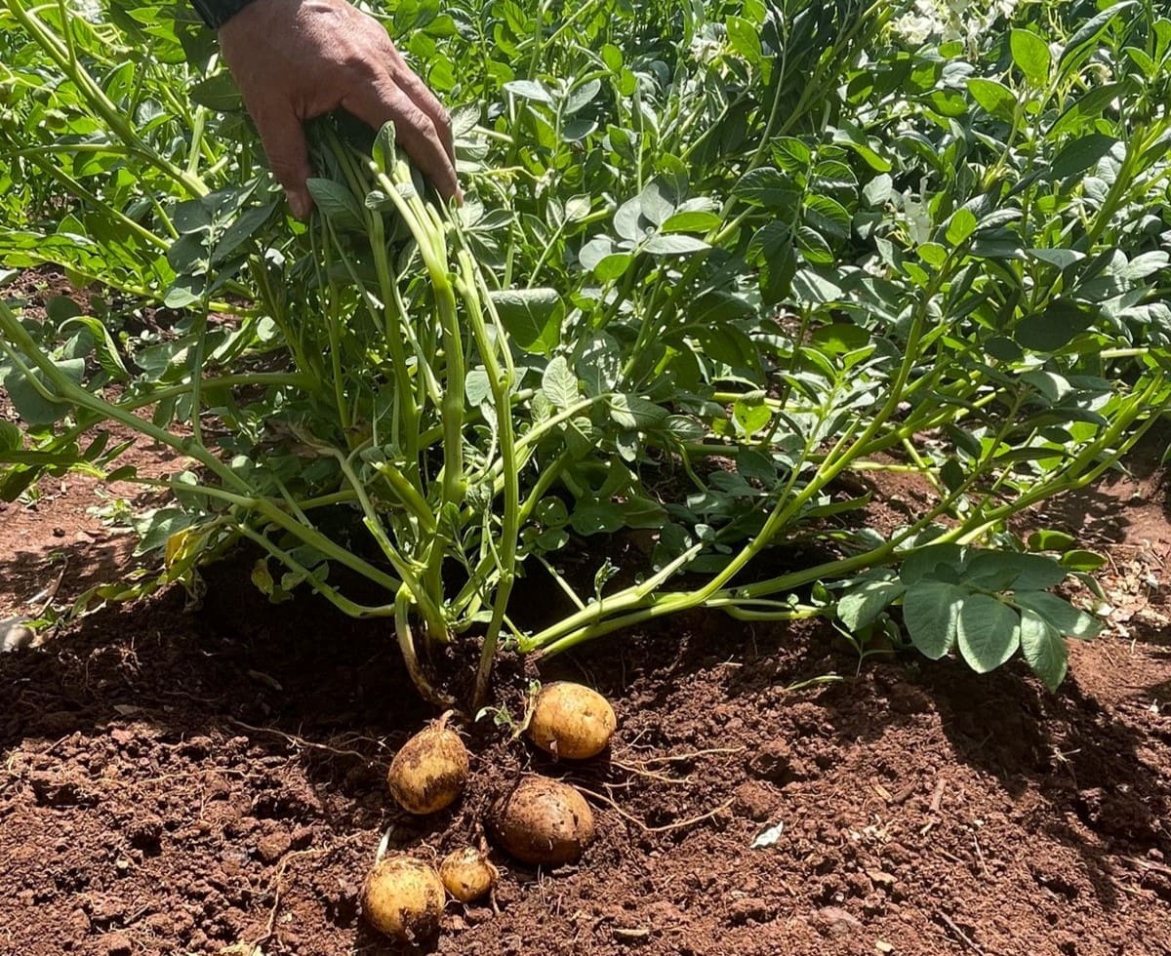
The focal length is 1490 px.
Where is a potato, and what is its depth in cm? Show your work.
Pixel: (543, 821)
Edge pixels: (492, 815), (592, 828)
Size in the image = √((592 - 492)² + (828 - 815)²) = 101 px
Real size ≈ 5.6 cm
Depth = focal length · real size / size in the image = 1490 · 5.6 / 101 = 82.6 cm
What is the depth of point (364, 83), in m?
0.777
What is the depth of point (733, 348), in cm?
93.3
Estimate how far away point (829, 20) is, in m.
0.855
